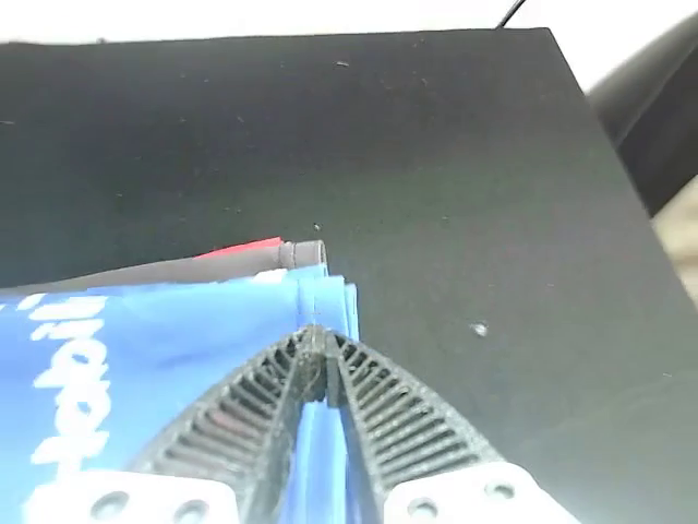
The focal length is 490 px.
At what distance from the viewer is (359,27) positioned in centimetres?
37.2

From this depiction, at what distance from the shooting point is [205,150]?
12.05 inches

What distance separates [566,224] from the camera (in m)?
0.35

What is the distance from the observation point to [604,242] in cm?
34.8

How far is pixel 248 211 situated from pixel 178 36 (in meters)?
0.14

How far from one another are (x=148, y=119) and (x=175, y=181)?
4.5 cm

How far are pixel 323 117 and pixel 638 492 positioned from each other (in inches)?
11.84

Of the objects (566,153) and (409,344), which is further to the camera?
(566,153)

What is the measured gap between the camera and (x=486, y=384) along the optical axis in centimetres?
29.3

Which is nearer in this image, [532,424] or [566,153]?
[532,424]

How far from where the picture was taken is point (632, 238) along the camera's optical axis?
35.4cm

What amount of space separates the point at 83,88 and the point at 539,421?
0.34m

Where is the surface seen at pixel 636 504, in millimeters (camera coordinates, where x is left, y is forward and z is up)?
(-170, 287, -145)

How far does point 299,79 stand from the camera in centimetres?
34.0

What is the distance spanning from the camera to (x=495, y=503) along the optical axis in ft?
0.24

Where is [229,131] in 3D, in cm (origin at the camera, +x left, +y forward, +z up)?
(7.2, 31.4, 7.8)

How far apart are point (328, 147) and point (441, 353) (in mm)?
149

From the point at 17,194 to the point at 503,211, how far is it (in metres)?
0.29

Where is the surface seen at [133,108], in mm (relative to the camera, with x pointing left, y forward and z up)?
(129, 305, 89)

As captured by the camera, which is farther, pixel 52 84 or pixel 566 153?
pixel 566 153

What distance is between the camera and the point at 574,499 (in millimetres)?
280
